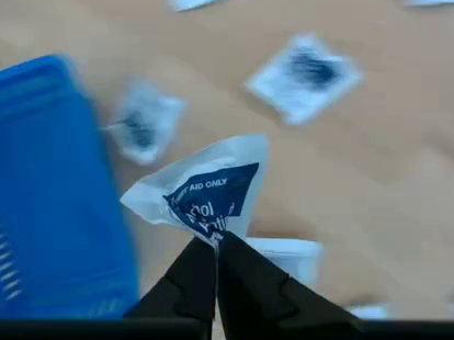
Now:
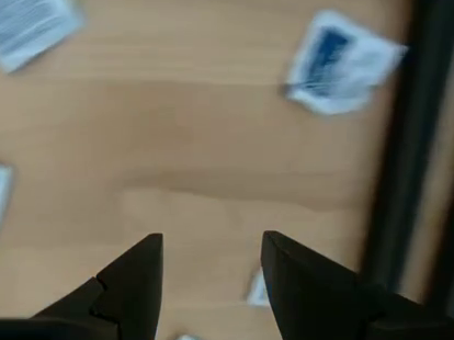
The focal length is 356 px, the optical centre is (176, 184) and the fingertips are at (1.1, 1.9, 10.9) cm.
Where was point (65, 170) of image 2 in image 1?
[398, 101]
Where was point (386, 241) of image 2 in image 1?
out of view
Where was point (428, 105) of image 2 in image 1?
out of view
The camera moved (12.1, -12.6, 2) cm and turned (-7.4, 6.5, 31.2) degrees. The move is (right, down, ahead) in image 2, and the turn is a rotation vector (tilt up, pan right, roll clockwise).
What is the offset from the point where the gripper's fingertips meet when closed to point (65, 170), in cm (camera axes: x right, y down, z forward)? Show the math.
In image 1: (398, 101)
Lens distortion: small
Corrected for the turn = (398, 101) rotated by (7.4, -6.5, -31.2) degrees = (272, -36)
Parallax in x = 272 − 65 = 207 px
Pixels from centre = 272 − 176 = 96 px
Depth = (focal length × move right − pixels from centre × move ahead) ÷ parallax = (356 × 12.1 − 96 × 2) ÷ 207 = (4307.6 − 192) ÷ 207 = 4115.6 ÷ 207 = 19.9 cm
Right of the camera = (x − centre x) × depth ÷ focal length = (65 − 176) × 19.9 ÷ 356 = -6.2 cm
Down from the camera = (y − centre y) × depth ÷ focal length = (170 − 184) × 19.9 ÷ 356 = -0.8 cm
Offset = (right, down, depth) − fingertips = (-6.2, -0.8, 19.9) − (1.1, 1.9, 10.9) = (-7.3, -2.7, 9.0) cm
Between the fingers? no
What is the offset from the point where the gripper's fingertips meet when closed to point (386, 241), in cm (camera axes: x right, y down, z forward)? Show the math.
In image 1: out of view, so can't triangulate
Estimated depth ≈ 22.0 cm
Right of the camera = (x − centre x) × depth ÷ focal length = (386 − 176) × 22.0 ÷ 356 = 13.0 cm
Down from the camera = (y − centre y) × depth ÷ focal length = (241 − 184) × 22.0 ÷ 356 = 3.5 cm
Offset = (right, down, depth) − fingertips = (13.0, 3.5, 22.0) − (1.1, 1.9, 10.9) = (11.9, 1.6, 11.1) cm
Between the fingers? no
